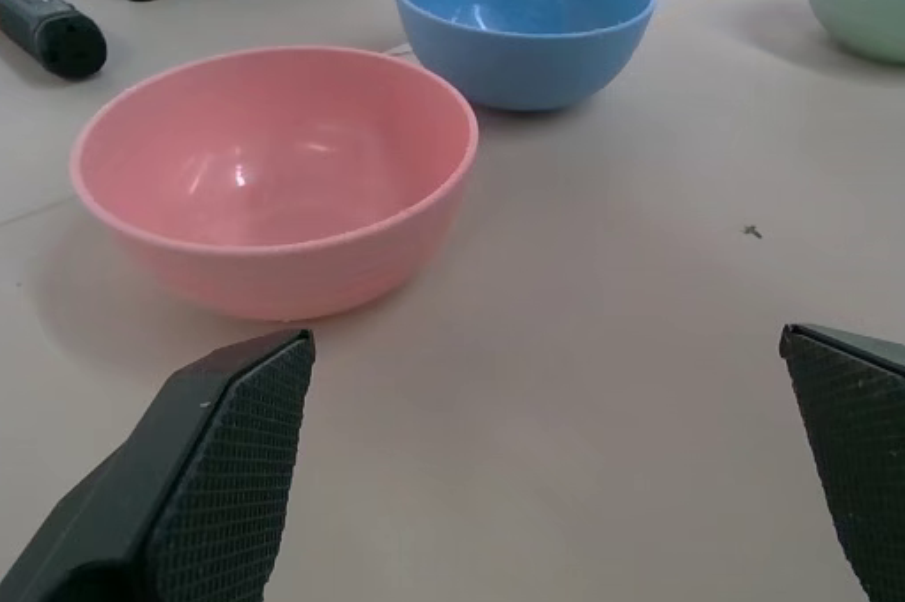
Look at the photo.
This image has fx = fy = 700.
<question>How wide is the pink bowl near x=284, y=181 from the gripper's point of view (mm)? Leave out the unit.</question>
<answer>122</answer>
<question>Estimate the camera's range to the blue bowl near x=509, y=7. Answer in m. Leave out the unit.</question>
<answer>0.408</answer>
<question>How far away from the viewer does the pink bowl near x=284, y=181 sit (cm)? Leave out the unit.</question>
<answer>29.3</answer>
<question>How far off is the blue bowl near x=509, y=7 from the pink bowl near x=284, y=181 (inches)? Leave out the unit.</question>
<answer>7.6</answer>
